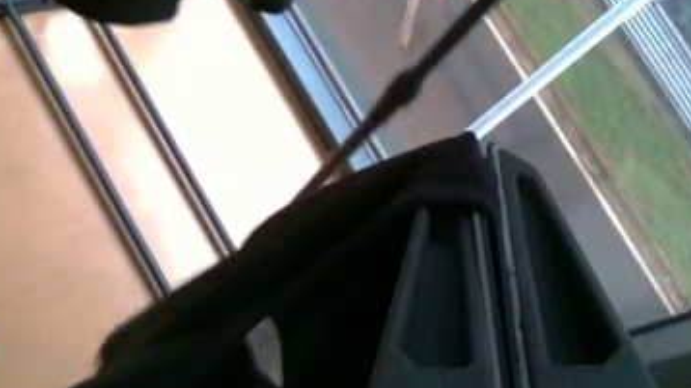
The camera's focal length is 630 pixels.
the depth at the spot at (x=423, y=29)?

It's 1.42 m away.

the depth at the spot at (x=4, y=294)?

It's 1.21 m away.

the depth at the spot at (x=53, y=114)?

It's 1.39 m away.

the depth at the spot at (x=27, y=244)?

It's 1.27 m away.

